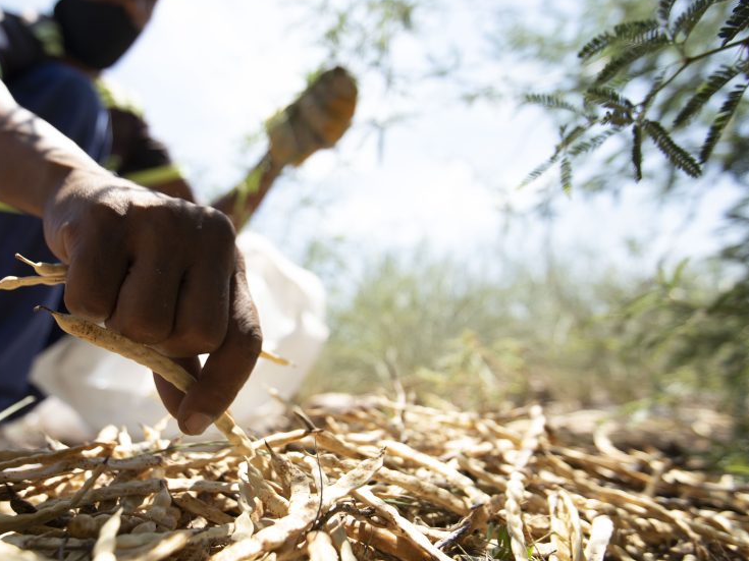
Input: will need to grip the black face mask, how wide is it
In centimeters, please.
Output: 16
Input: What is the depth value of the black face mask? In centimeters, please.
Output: 134
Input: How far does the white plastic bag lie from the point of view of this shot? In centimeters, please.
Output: 123
